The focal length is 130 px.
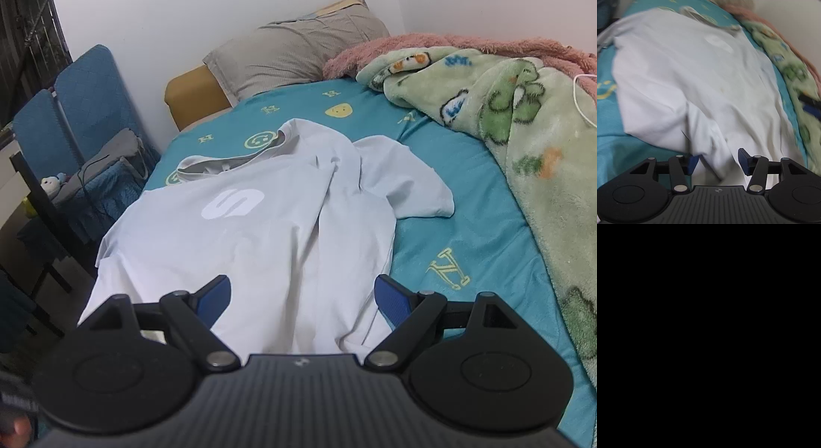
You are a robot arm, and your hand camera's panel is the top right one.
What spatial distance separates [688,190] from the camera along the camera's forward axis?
0.06 m

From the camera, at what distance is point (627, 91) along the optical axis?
0.16m

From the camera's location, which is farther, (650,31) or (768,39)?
(768,39)

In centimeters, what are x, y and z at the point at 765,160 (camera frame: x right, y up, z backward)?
(4.5, -3.8, -8.9)

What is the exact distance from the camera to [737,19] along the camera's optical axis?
0.73 metres

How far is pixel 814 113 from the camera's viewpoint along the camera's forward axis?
245 millimetres

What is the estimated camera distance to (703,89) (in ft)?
0.69

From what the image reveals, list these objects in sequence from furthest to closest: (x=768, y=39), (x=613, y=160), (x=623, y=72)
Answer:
(x=768, y=39) > (x=623, y=72) > (x=613, y=160)

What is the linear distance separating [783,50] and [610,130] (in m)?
0.84

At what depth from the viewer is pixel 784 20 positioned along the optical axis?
0.79 m

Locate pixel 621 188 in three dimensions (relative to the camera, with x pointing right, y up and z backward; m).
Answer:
(-0.049, -0.040, -0.049)

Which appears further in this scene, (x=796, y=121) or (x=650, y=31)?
(x=796, y=121)

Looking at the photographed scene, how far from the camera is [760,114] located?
9.84 inches

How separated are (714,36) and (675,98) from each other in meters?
0.27

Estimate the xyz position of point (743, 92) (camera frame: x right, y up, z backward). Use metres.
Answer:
(0.074, 0.043, -0.272)

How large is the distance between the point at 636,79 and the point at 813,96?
0.66 meters

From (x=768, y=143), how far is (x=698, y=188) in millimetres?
207

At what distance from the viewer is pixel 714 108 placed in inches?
7.90

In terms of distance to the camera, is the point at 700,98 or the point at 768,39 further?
the point at 768,39

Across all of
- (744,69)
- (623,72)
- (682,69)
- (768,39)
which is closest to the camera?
(623,72)

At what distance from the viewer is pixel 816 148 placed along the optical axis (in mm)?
365

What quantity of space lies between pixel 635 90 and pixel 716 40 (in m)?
0.28

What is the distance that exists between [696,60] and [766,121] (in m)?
0.19
